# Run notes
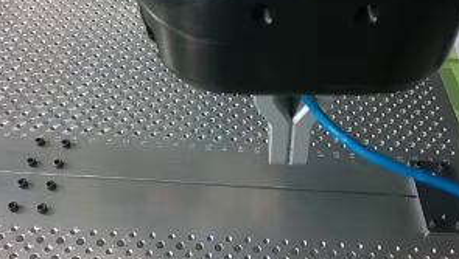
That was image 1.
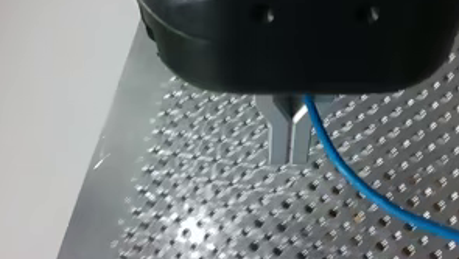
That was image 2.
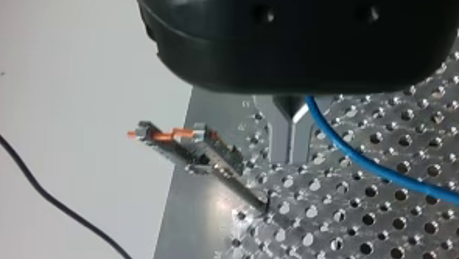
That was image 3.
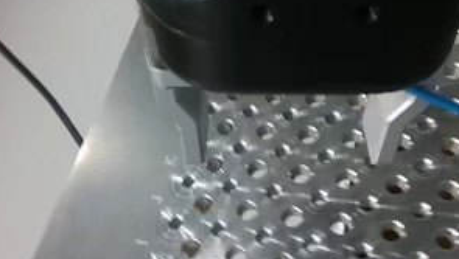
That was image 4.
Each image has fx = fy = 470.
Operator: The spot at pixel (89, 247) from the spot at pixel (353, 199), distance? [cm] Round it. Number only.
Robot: 12
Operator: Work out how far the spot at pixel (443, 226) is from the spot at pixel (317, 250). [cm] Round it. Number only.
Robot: 5
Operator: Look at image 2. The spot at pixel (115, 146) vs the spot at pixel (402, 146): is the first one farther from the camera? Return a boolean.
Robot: True
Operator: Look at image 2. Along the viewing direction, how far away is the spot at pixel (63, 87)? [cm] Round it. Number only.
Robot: 51
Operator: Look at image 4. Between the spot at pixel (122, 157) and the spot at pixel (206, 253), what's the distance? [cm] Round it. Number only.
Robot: 7
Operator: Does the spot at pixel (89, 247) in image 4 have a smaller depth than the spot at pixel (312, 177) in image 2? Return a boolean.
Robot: True
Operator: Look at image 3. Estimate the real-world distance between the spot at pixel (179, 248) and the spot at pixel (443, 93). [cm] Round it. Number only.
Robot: 22
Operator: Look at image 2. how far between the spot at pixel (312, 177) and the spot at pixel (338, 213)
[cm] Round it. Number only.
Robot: 4
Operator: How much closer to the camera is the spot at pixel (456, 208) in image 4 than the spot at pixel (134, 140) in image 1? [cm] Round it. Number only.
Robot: 40
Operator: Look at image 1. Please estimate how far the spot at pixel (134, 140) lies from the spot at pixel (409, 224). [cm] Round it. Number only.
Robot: 34
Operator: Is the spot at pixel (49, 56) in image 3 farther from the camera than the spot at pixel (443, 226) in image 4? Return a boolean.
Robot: True
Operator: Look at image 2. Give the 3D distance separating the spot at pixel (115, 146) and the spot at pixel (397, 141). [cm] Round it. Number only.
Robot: 26
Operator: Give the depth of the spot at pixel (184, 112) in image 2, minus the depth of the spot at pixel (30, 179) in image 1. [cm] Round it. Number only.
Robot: -8
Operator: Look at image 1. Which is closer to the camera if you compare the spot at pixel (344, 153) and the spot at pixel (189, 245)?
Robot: spot at pixel (189, 245)
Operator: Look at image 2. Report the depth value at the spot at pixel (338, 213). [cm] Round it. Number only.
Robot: 39
